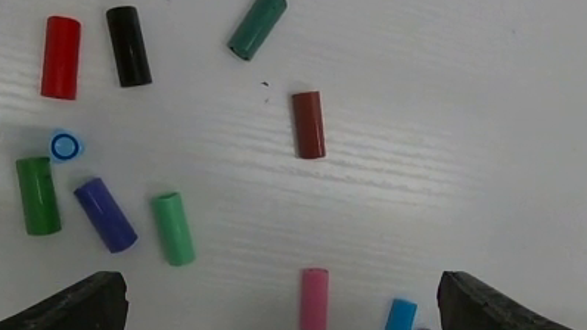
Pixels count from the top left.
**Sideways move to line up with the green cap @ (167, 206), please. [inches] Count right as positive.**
-2.0

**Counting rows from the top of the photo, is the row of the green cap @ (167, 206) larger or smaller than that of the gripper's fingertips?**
Smaller.

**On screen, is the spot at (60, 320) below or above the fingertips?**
Below.

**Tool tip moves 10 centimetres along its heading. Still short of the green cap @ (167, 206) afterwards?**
No.

